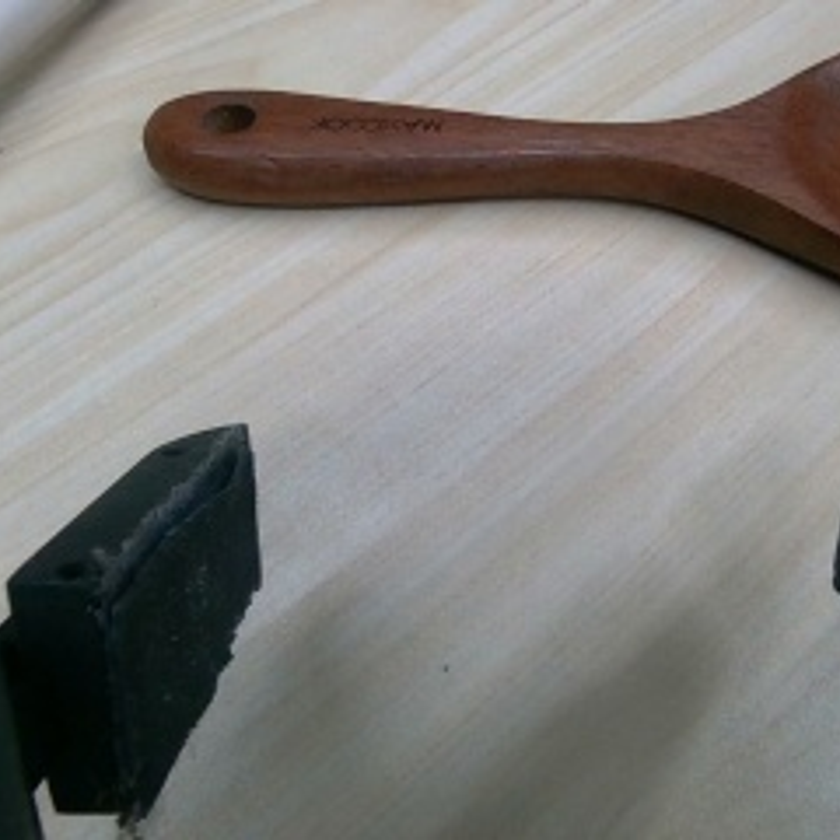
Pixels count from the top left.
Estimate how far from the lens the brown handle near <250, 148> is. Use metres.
The brown handle near <250, 148> sits about 0.148 m away.
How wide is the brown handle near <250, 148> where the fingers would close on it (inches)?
Best guess: 0.7 in.
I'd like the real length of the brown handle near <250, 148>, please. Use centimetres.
I'd guess 9.9 cm.
